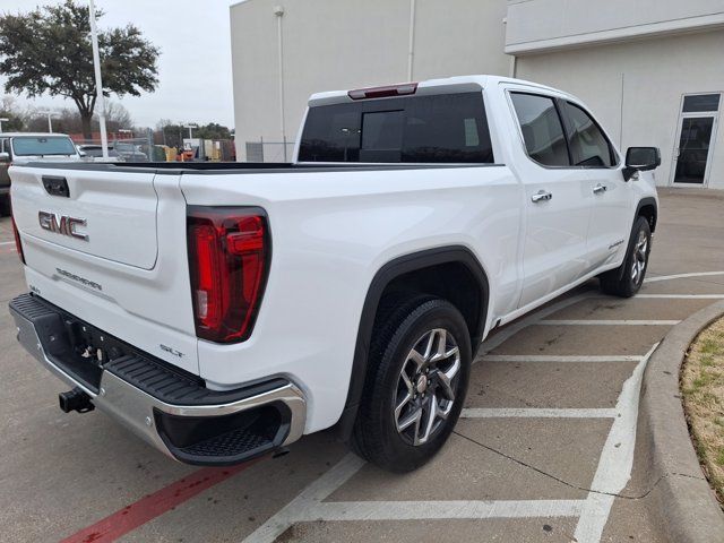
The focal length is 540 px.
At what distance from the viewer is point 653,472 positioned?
259 cm

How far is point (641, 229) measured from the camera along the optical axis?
5.49 meters

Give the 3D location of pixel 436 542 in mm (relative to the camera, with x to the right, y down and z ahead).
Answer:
(313, 1144, 2264)

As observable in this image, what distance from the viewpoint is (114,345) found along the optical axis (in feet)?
7.54

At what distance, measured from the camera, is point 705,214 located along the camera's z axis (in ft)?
41.4

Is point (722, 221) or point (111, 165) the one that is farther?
point (722, 221)

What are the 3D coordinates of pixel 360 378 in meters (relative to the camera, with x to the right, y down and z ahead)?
(-0.01, 0.45, 2.25)

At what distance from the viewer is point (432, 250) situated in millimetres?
2533

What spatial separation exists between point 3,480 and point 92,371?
0.84 m

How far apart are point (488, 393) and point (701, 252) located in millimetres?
6640

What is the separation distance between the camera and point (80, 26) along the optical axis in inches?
1249

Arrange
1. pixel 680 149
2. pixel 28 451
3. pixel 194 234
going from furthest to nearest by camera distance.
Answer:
pixel 680 149 > pixel 28 451 > pixel 194 234

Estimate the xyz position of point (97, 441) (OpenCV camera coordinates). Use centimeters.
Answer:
(-150, 97, 305)

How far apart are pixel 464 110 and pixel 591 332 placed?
245 centimetres

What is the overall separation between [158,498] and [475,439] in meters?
1.69

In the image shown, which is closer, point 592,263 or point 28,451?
point 28,451

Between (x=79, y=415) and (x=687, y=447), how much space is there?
3.43m

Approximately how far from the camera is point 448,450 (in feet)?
9.62

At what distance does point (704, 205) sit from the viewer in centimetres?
1409

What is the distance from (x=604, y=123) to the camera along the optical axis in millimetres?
18562

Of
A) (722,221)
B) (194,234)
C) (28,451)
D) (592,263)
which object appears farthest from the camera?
(722,221)

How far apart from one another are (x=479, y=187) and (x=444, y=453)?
56.8 inches

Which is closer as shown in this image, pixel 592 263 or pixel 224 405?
pixel 224 405
